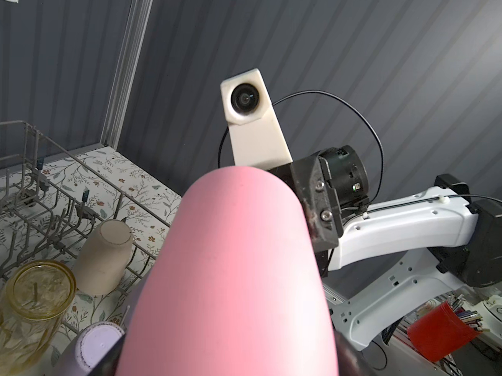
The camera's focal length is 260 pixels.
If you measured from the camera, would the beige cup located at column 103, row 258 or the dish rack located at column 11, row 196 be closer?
Weighing the beige cup located at column 103, row 258 against the dish rack located at column 11, row 196 for camera distance, the nearer is the beige cup.
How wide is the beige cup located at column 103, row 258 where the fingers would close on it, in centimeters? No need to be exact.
The beige cup located at column 103, row 258 is approximately 7 centimeters in width.
